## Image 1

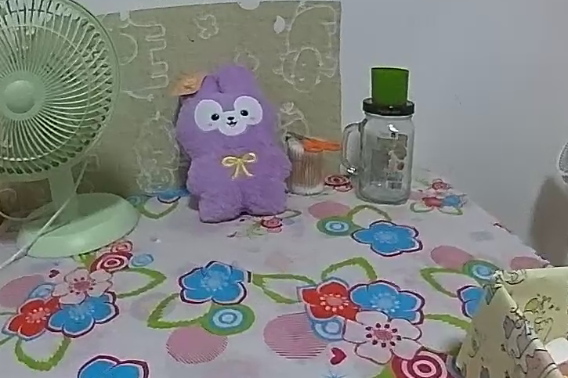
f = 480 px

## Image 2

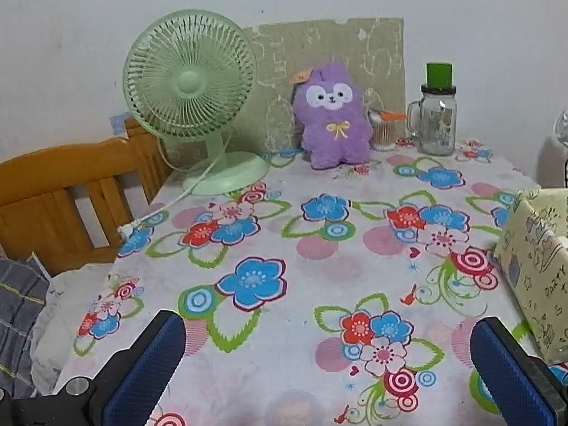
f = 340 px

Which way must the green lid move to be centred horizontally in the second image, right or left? left
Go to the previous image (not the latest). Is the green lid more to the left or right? right
